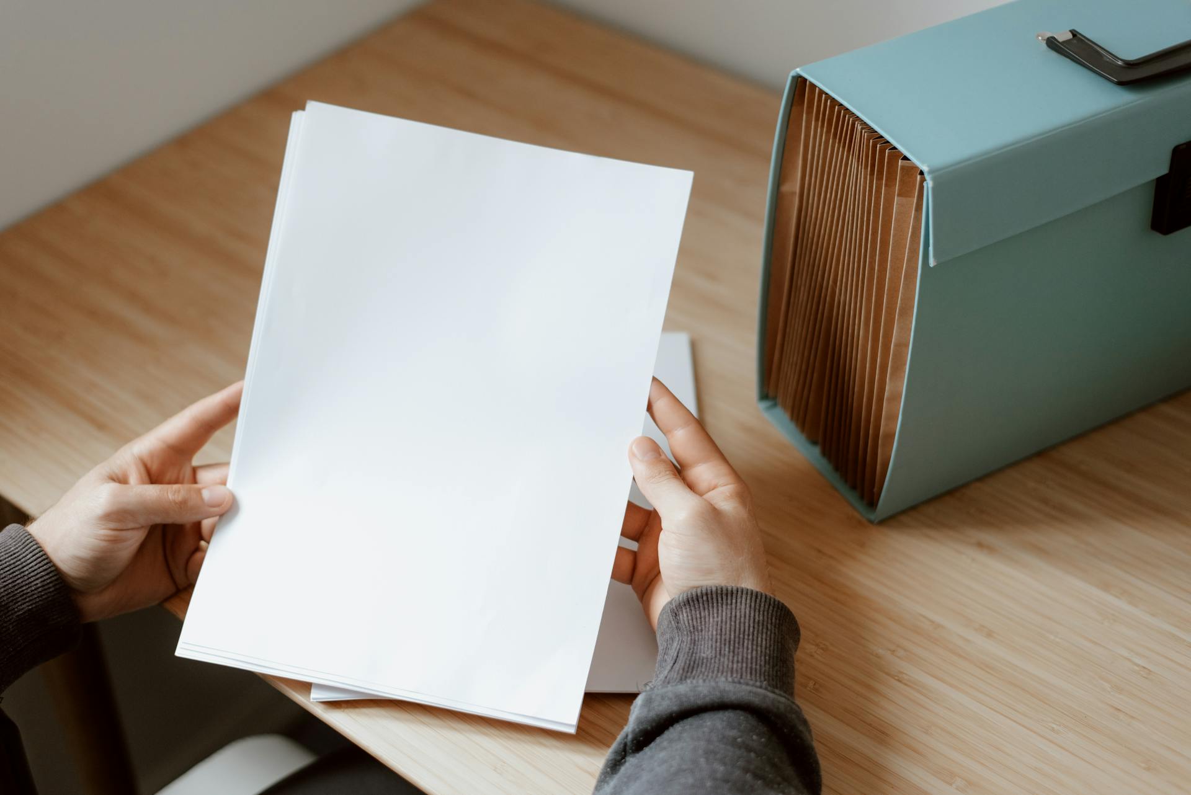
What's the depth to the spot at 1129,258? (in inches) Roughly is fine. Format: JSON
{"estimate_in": 33}
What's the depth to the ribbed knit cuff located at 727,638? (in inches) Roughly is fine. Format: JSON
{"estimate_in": 30}
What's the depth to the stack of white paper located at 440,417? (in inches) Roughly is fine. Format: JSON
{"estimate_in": 32}
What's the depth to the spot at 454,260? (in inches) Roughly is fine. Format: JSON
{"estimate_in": 32}
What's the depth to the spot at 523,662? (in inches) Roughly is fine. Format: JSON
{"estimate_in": 31}
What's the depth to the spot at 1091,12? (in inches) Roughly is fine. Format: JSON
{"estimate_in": 33}
